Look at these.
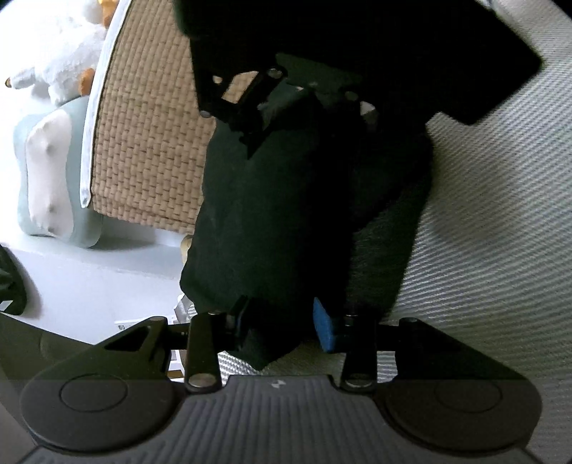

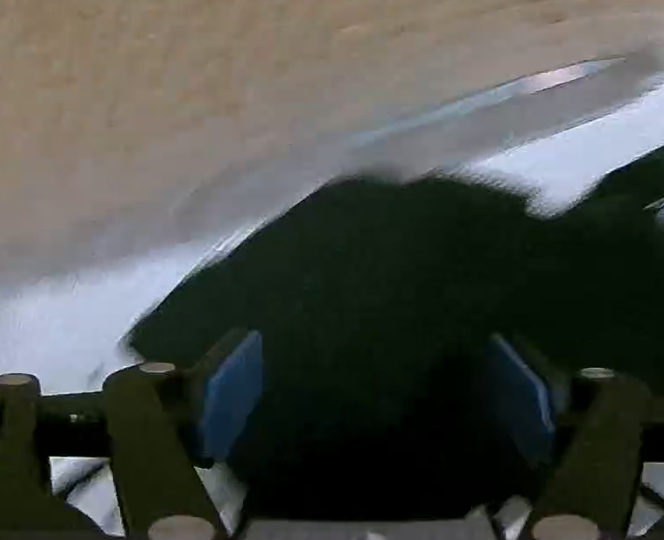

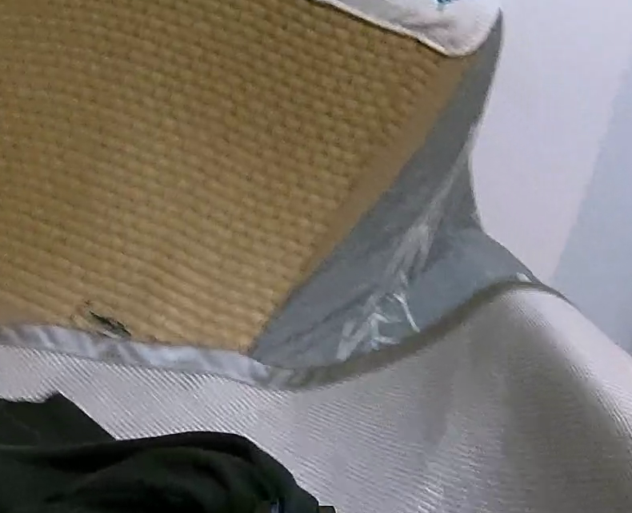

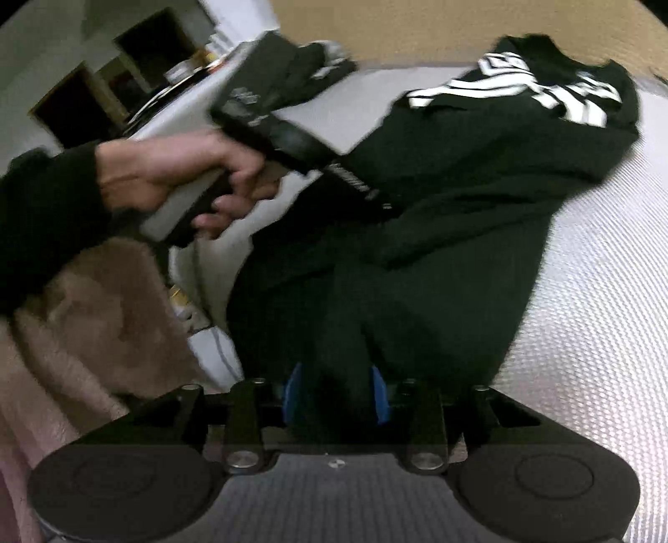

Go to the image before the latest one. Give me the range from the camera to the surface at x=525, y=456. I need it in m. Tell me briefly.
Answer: 0.325 meters or so.
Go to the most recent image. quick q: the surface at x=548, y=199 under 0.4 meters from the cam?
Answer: Yep
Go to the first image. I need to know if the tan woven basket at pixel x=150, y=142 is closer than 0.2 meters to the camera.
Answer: Nope
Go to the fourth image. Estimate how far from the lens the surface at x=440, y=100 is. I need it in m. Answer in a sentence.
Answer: It's about 0.315 meters away.
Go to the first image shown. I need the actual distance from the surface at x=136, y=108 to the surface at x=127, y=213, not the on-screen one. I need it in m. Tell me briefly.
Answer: roughly 0.165 meters
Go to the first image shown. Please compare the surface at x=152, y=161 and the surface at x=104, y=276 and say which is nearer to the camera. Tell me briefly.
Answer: The surface at x=152, y=161, by the look of it.
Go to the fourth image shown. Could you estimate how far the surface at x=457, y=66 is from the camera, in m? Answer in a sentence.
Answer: The depth is 0.442 meters.
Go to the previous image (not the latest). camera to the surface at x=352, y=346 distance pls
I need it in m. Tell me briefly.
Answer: Roughly 0.533 meters from the viewpoint.
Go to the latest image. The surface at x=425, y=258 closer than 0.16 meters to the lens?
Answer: Nope
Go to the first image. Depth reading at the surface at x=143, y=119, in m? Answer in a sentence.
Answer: The surface at x=143, y=119 sits about 0.319 meters away.
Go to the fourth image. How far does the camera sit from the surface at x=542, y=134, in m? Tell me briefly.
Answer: Estimated at 0.208 meters.
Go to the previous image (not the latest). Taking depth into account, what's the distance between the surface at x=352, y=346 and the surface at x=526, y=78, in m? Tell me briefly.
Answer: Close to 0.407 meters.
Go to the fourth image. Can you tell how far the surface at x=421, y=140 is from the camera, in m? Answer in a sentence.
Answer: It's 0.299 meters away.
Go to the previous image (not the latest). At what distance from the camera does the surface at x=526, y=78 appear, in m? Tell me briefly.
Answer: Estimated at 0.687 meters.
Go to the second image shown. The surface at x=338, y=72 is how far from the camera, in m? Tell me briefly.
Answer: Looks like 0.275 meters.
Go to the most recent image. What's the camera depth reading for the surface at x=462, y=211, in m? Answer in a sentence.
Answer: It's 0.224 meters away.
